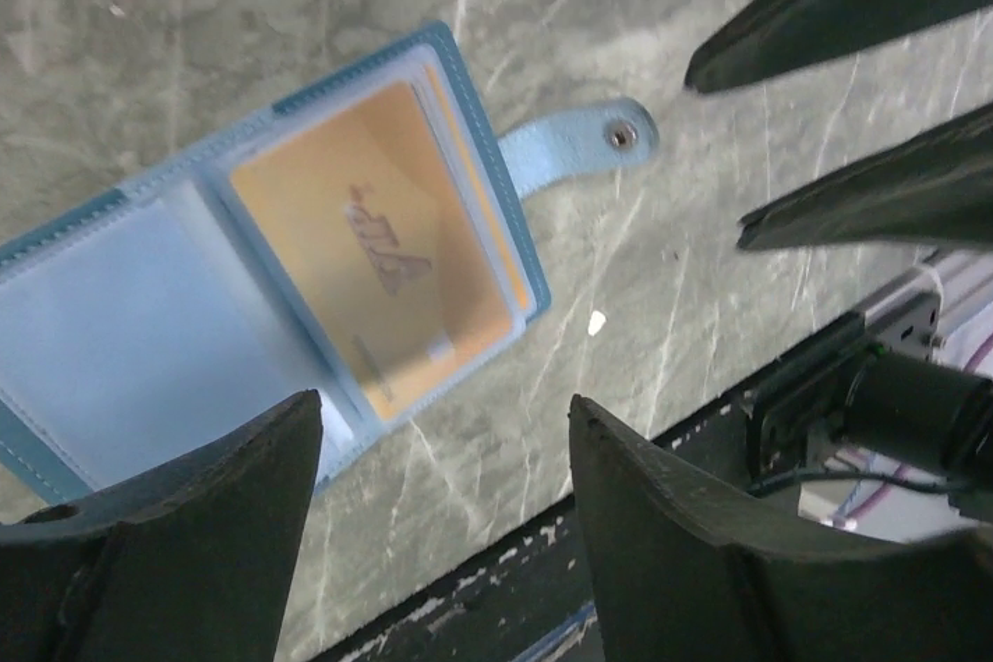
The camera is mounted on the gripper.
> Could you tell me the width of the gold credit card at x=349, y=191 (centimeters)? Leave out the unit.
5.5
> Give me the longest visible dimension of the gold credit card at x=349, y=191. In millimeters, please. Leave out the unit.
85
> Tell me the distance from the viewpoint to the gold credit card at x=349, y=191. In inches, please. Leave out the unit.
6.4
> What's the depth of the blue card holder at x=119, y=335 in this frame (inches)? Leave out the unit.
5.6
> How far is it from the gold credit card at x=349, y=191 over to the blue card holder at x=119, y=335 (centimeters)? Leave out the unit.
6.7
